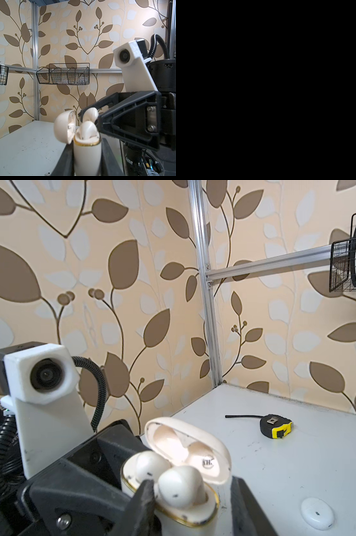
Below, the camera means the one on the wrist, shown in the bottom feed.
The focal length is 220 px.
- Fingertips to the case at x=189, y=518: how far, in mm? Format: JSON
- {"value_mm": 10}
